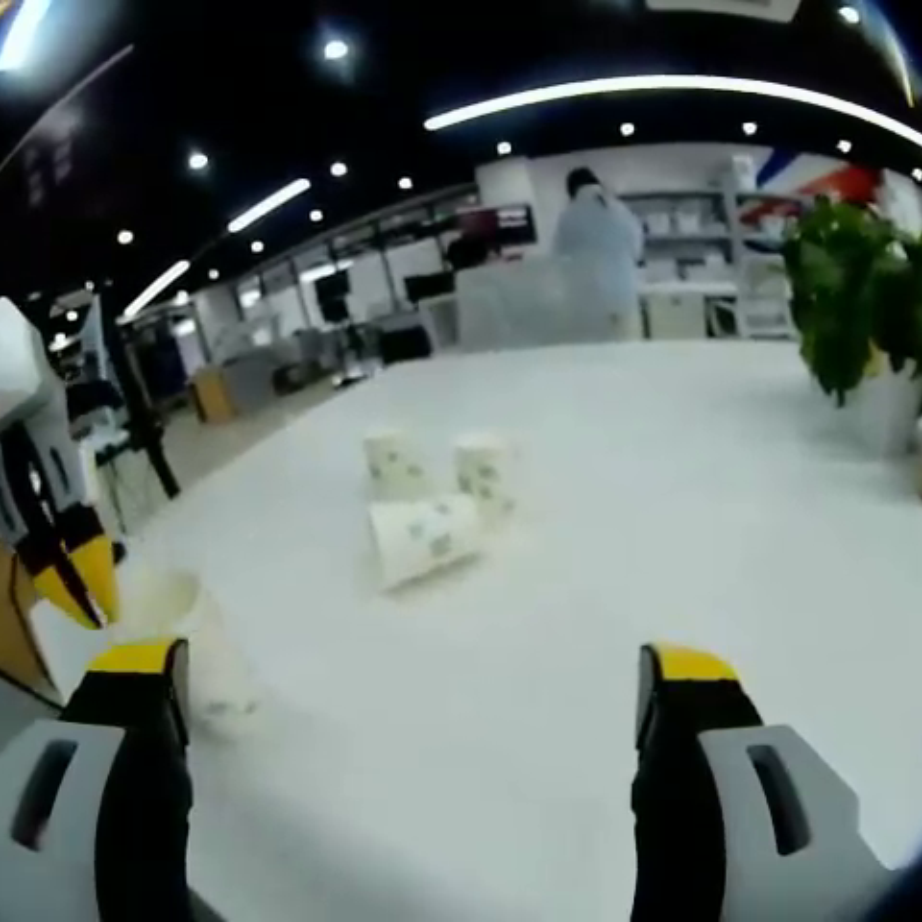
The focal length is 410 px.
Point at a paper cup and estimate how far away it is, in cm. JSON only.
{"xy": [423, 536], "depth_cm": 29.7}
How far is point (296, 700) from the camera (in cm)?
23.3
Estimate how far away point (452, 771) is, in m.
0.169
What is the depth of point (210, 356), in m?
5.091
